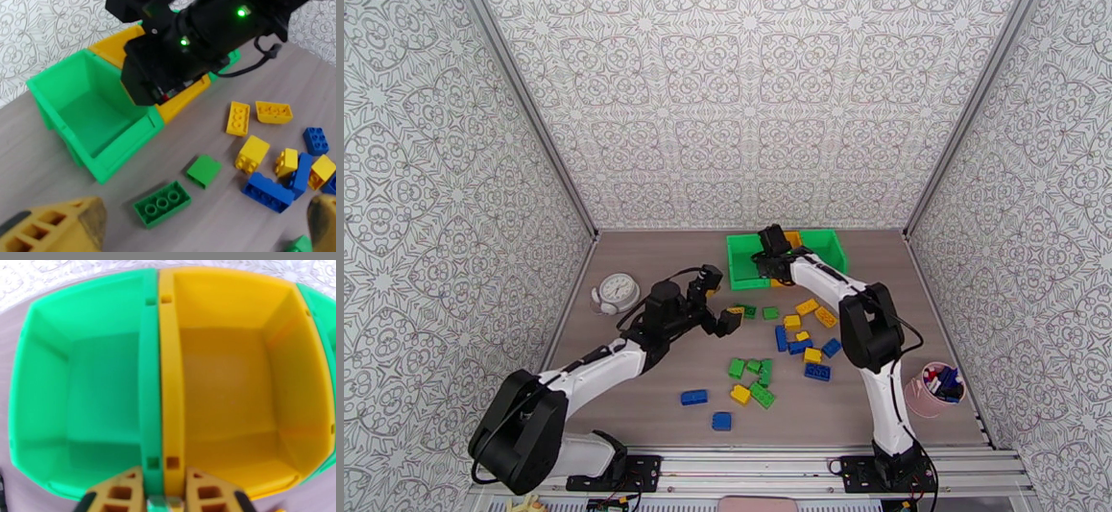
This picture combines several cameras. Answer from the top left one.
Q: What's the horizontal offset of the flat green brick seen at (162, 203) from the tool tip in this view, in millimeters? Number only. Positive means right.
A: -48
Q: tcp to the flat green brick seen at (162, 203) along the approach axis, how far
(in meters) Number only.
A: 0.111
